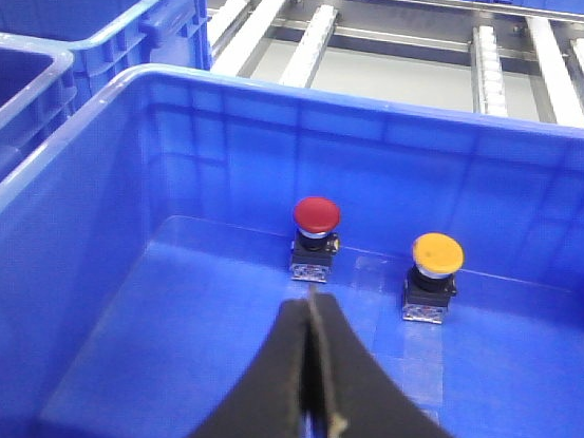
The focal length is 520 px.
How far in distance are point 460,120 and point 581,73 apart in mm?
636

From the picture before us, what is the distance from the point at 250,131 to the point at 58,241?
0.564 ft

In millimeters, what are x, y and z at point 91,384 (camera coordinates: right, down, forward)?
(-149, 122, 397)

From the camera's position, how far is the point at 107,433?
37.3 centimetres

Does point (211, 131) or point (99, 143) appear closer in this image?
point (99, 143)

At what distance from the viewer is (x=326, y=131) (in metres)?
0.42

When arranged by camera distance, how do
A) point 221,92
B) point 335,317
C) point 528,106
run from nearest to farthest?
point 335,317, point 221,92, point 528,106

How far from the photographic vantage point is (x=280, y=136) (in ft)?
1.42

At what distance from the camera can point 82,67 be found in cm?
45.5

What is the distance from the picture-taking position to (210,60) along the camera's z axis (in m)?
0.75

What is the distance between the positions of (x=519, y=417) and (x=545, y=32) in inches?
31.10

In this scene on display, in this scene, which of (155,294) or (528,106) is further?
(528,106)

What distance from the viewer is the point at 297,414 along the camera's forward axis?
0.07 metres

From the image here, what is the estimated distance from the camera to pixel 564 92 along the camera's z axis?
30.32 inches

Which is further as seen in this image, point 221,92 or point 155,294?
point 155,294

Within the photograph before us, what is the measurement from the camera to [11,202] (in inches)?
11.86

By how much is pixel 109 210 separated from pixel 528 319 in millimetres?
363

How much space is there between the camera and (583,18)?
983 mm

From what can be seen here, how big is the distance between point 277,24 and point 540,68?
0.45 metres

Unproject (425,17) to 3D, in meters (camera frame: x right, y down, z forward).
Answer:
(0.263, -0.399, 1.014)

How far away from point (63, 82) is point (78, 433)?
0.27 metres

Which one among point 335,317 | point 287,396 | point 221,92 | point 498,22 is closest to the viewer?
point 287,396

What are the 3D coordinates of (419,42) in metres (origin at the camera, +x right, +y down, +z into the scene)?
(0.254, -0.351, 1.021)
